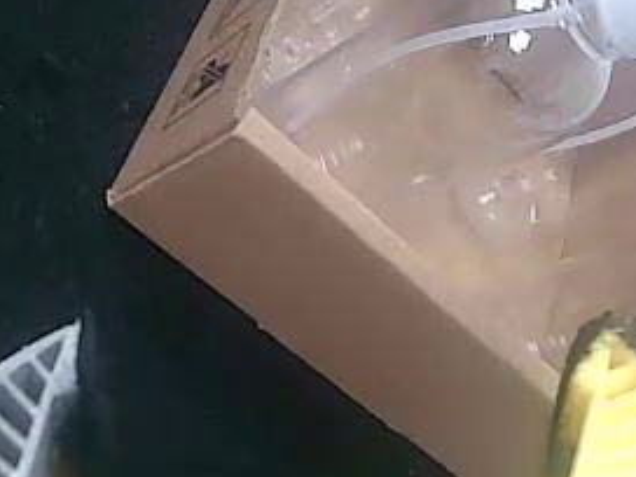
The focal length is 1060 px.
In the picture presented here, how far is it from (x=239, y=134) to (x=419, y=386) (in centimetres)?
8.6

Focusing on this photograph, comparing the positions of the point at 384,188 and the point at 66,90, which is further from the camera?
the point at 384,188

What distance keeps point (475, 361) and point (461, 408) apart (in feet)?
0.072

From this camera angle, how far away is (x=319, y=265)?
23.6cm

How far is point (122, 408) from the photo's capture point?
233 mm

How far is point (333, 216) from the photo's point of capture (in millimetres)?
222

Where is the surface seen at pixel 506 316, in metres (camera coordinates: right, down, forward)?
(0.057, 0.024, 0.332)

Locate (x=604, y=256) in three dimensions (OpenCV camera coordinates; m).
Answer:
(0.094, 0.006, 0.364)

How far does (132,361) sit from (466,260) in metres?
0.127

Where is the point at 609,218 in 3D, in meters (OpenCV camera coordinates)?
(0.099, -0.007, 0.374)

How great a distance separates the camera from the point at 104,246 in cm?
24.4

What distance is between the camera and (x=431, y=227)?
322 millimetres

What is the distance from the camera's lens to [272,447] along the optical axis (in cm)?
25.7

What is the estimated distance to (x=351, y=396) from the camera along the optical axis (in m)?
0.278

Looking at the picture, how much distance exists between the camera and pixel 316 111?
0.300 meters

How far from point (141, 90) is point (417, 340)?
9.3 cm

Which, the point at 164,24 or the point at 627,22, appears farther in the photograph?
the point at 164,24

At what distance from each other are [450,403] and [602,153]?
147 mm

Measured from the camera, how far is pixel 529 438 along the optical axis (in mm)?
266

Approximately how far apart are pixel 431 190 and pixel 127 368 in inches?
4.99
